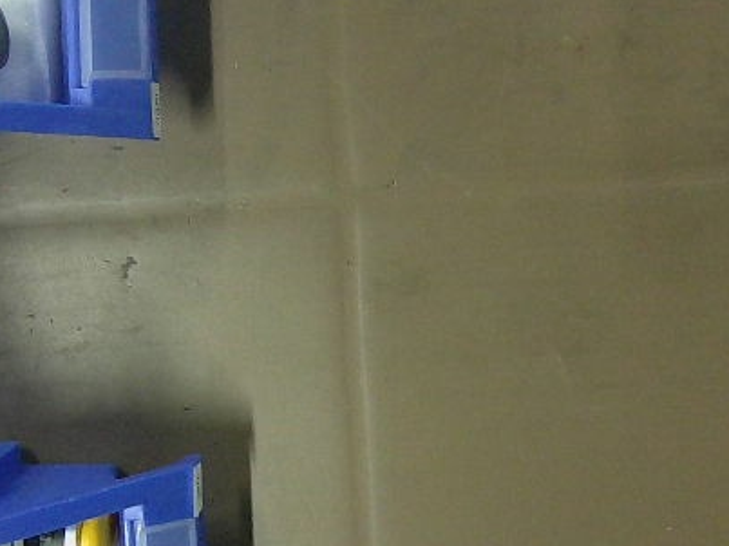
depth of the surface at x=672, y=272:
444mm
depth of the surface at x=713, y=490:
457mm
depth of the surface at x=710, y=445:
454mm
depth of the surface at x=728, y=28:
432mm
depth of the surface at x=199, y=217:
435mm
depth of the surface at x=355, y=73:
430mm
